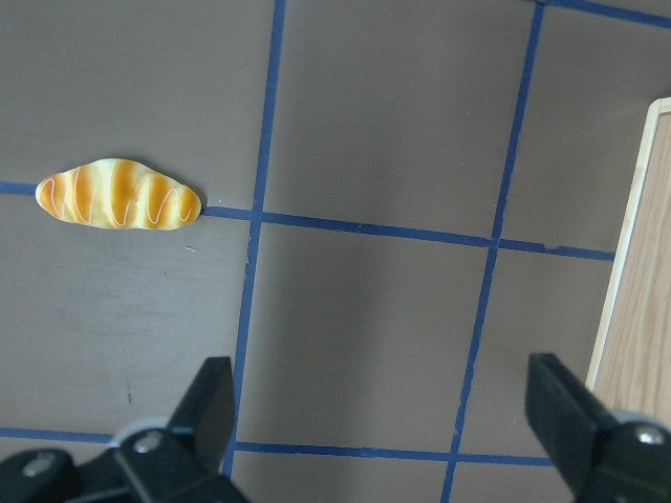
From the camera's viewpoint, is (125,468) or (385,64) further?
(385,64)

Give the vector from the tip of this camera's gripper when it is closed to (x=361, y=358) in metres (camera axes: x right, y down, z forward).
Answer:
(0.006, 0.074, 0.346)

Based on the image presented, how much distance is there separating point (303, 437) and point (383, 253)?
21.1cm

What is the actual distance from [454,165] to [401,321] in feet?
0.543

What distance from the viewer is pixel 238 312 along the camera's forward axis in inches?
19.00

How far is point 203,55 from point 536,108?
1.045 feet

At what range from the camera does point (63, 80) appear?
0.429 metres

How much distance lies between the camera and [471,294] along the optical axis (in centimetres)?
50.6

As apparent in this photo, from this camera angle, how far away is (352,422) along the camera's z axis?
51.7 centimetres

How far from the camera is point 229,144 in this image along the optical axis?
1.490 feet

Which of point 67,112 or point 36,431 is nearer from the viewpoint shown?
point 67,112

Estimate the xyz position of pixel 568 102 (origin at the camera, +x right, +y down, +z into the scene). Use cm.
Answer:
(22.1, -14.6, 48.3)

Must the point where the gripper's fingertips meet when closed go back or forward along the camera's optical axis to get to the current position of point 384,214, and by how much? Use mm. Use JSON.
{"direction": "forward", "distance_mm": 323}

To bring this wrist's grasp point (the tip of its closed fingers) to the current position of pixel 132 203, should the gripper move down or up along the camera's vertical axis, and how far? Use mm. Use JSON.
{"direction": "up", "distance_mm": 78}

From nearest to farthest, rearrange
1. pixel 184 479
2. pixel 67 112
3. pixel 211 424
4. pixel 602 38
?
pixel 184 479 < pixel 211 424 < pixel 67 112 < pixel 602 38

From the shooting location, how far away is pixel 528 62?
0.472 metres

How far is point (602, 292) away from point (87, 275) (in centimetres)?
52.0

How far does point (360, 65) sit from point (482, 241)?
210mm

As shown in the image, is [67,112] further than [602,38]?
No

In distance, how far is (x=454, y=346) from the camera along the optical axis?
514mm

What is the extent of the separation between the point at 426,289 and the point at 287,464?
235 mm

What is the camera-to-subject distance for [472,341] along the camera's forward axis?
1.690 feet

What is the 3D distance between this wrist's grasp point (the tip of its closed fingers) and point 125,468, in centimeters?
8.6

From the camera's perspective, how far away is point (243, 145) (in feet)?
1.495

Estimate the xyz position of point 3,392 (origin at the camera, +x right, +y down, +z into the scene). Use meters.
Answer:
(-0.328, 0.137, 0.470)

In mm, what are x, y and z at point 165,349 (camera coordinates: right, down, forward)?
(-175, 98, 480)

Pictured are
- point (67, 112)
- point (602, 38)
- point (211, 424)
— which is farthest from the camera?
point (602, 38)
